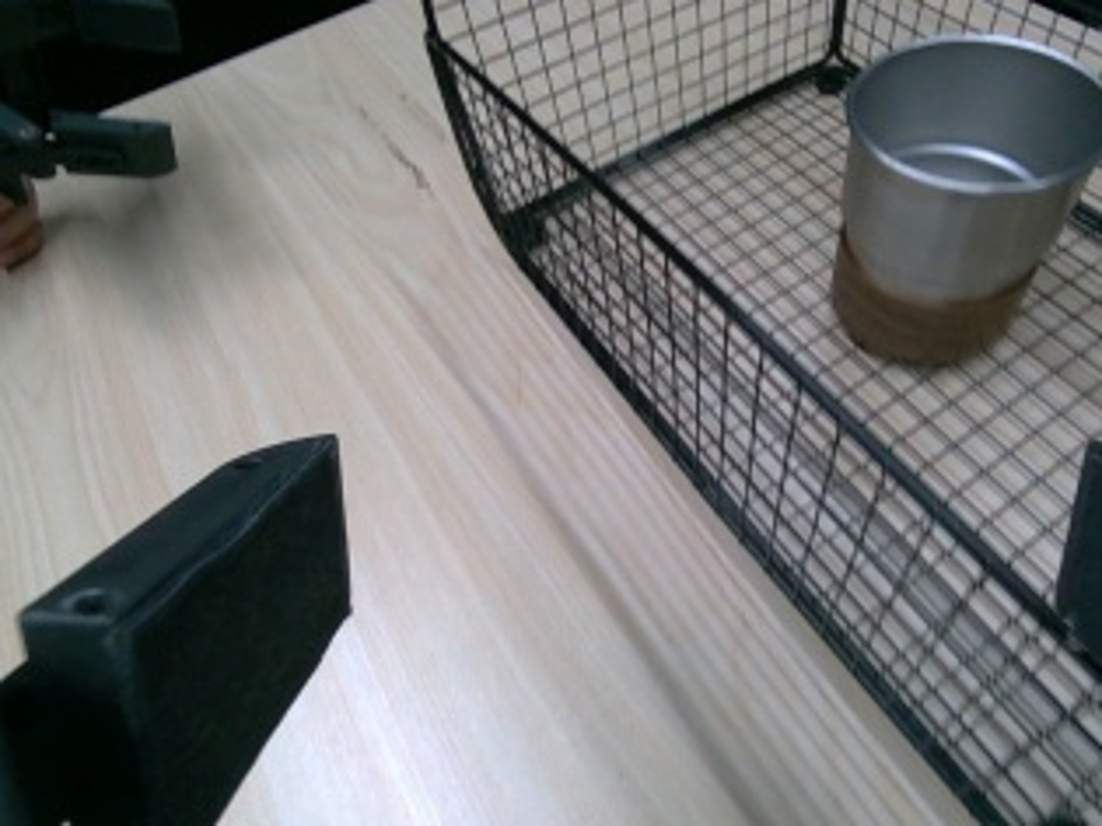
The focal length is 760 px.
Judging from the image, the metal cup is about 107 millimetres long.
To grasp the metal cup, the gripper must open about 64 millimetres.
